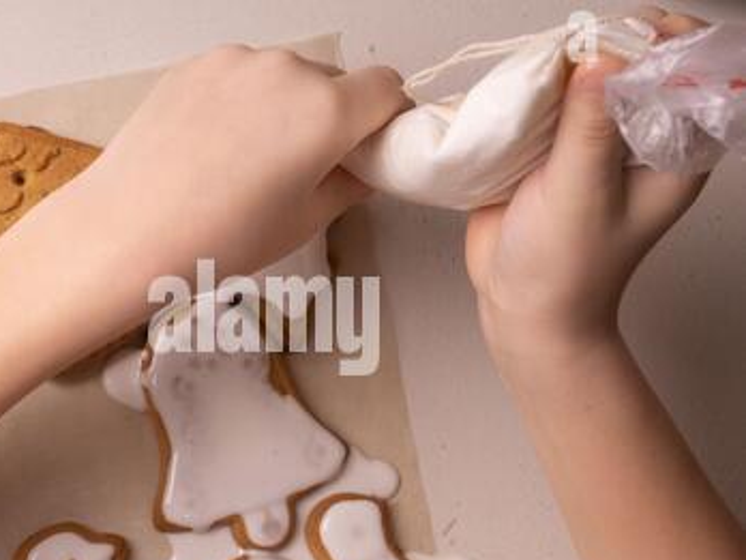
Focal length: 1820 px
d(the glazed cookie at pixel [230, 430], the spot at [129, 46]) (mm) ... 158
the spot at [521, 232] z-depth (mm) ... 599
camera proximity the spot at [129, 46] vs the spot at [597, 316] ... spot at [597, 316]
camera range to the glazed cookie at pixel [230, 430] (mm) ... 695
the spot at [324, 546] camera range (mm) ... 694
